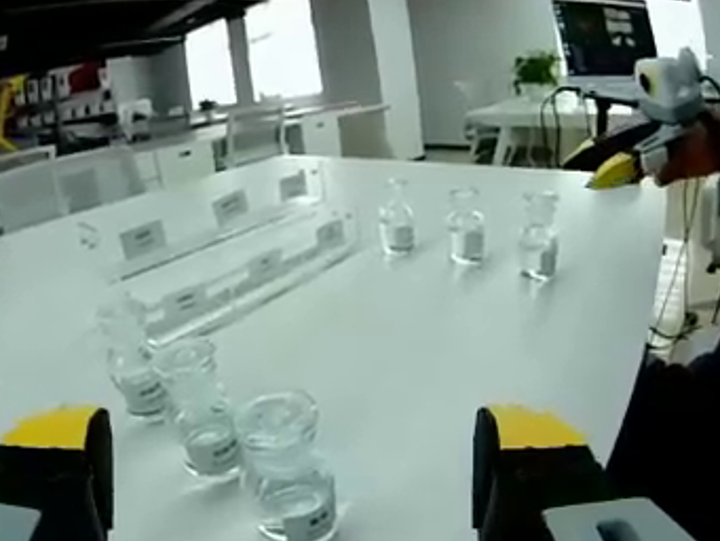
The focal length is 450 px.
Input: Is the point at column 412, row 66 more than 180 cm from where the picture was taken? True or false?
Output: True
Input: I wonder if the point at column 93, row 94 is further away from the camera than the point at column 433, row 203. True or false?
Output: True
Input: Which is closest to the camera between the point at column 417, row 470 and the point at column 345, row 144?
Output: The point at column 417, row 470
Input: Order the point at column 321, row 529 and the point at column 273, row 155 by distance to the camera: which is closest?
Output: The point at column 321, row 529
Input: Estimate, in the real 3D scene, the distance from the point at column 412, row 66 to the point at column 273, row 155. (in cm)
Output: About 246 cm
Input: If you stretched a string from the point at column 345, row 144 straight to the point at column 417, row 470, how long would it be? (in cm)
Output: About 450 cm
